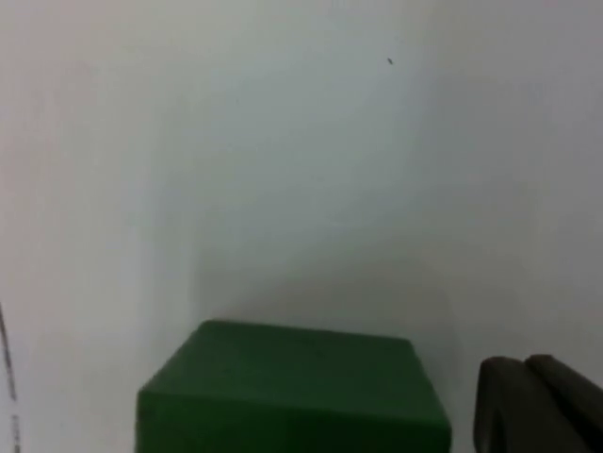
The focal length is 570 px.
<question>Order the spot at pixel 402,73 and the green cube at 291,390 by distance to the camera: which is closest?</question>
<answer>The green cube at 291,390 is the nearer one.</answer>
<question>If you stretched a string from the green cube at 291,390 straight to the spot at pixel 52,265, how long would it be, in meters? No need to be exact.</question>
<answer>It's about 0.08 m.</answer>
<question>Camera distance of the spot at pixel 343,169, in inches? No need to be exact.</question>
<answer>Around 6 in.</answer>
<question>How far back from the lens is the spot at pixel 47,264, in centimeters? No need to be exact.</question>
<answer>I'd say 15 cm.</answer>
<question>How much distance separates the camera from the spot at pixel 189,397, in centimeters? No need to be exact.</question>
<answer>Close to 10 cm.</answer>
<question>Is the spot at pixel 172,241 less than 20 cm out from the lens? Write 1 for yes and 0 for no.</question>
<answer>1</answer>
